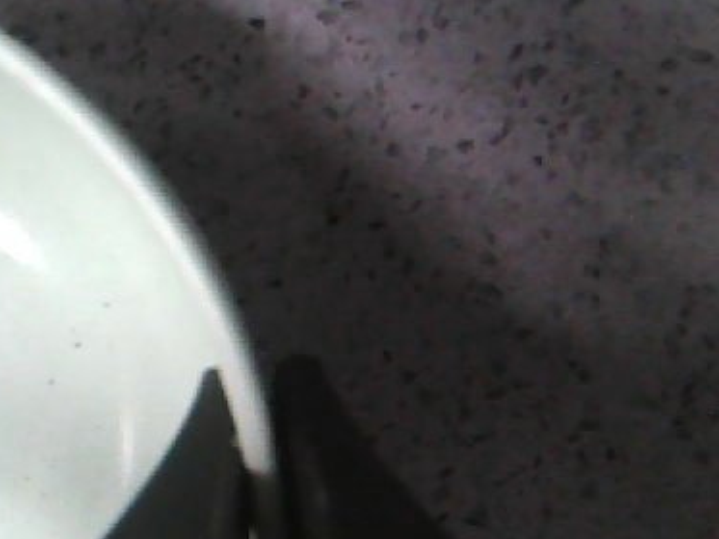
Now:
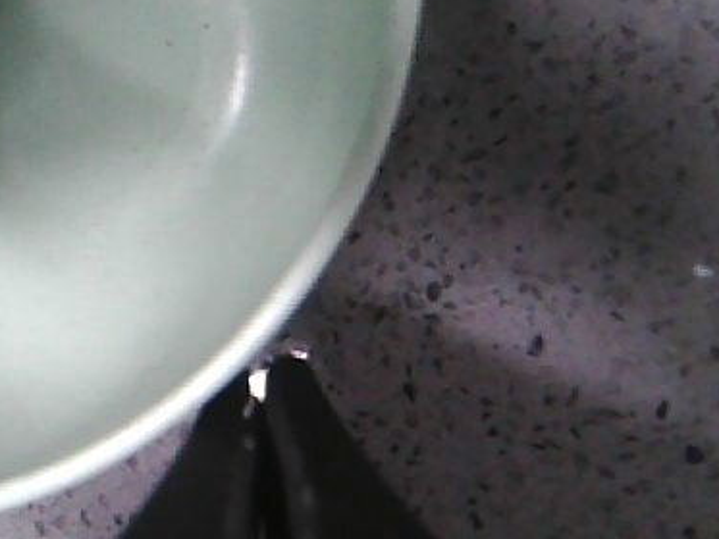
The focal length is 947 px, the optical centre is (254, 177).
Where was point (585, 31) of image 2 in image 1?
[454, 371]
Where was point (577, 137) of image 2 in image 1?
[447, 477]
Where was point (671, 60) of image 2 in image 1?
[537, 405]
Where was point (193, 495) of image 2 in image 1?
on the gripper
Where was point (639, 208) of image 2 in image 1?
out of view
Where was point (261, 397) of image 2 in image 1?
on the gripper
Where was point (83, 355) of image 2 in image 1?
out of view
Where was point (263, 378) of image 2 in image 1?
on the gripper
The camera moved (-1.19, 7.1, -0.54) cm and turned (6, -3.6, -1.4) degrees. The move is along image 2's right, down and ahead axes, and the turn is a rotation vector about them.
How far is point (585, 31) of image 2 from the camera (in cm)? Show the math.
In image 1: (454, 371)
Lens distortion: small
With the camera's turn undone = (454, 371) rotated by (-6, 3.6, 1.4) degrees = (517, 487)
Shift in y = 487 − 31 = 456 px
Pixels from centre = 487 − 177 = 310 px
Depth = (focal length × move down − pixels from centre × move ahead) / shift = (947 × 7.1 − 310 × (-0.54)) / 456 = (6723.7 − (-167.4)) / 456 = 6891.1 / 456 = 15.1 cm
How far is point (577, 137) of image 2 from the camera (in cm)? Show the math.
In image 1: (447, 477)
Lens distortion: small
With the camera's turn undone = (447, 477) rotated by (-6, 3.6, 1.4) degrees = (510, 602)
Shift in y = 602 − 137 = 465 px
Pixels from centre = 602 − 177 = 425 px
Depth = (focal length × move down − pixels from centre × move ahead) / shift = (947 × 7.1 − 425 × (-0.54)) / 465 = (6723.7 − (-229.5)) / 465 = 6953.2 / 465 = 15.0 cm
